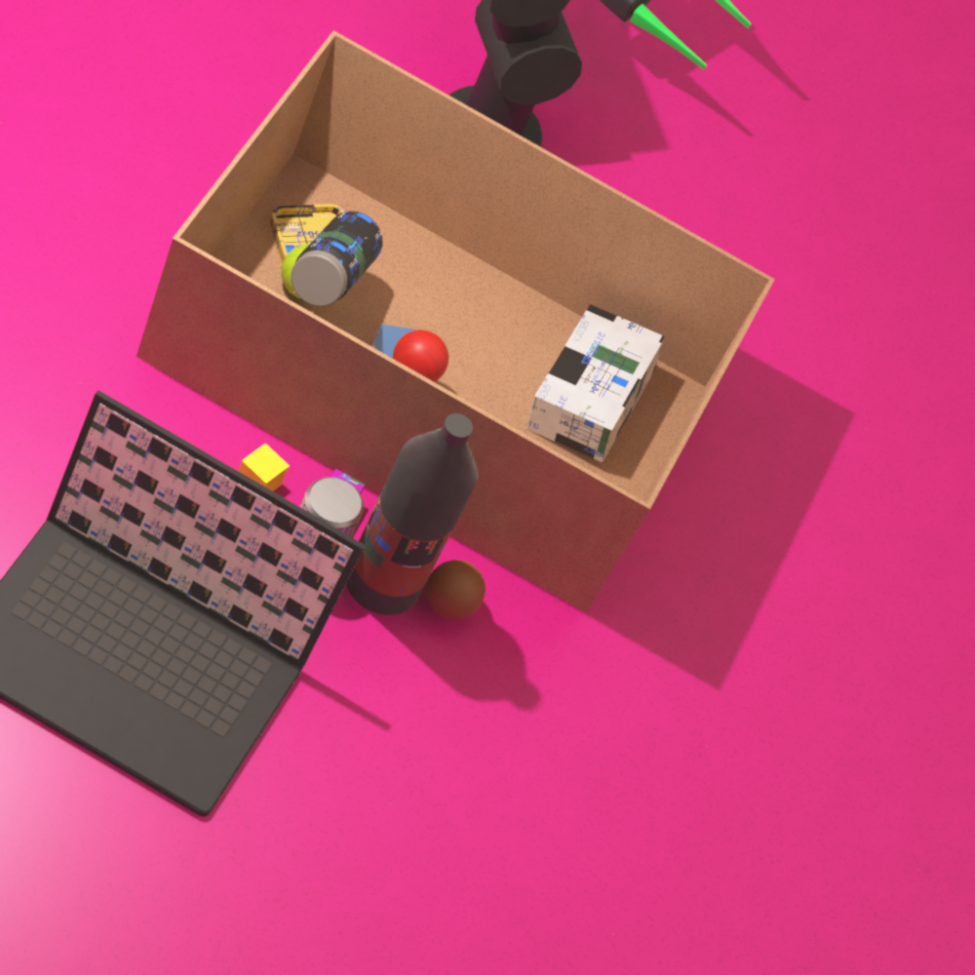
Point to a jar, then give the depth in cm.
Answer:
(336, 258), 309.2 cm

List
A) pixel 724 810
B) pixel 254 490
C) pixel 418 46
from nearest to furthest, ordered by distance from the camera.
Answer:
pixel 254 490
pixel 724 810
pixel 418 46

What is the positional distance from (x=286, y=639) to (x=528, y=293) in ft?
2.126

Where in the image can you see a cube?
[264, 467]

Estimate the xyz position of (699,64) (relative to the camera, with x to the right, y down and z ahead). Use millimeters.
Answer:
(270, -539, 3453)

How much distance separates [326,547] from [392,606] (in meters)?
0.207

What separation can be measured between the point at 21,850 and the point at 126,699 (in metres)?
0.207

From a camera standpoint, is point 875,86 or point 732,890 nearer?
point 732,890

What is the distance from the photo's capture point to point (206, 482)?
2850 mm

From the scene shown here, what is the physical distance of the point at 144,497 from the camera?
2.893 metres

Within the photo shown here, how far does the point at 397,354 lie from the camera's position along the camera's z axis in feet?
10.323

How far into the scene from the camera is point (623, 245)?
3251mm

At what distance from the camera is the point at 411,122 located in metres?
3.256

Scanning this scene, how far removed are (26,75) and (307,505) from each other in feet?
2.462

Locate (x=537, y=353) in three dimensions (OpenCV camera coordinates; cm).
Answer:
(6.1, -16.4, 331.3)

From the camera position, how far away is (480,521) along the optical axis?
121.39 inches

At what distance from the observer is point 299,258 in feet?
10.149

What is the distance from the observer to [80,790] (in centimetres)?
280.6

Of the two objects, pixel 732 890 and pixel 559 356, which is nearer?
pixel 732 890
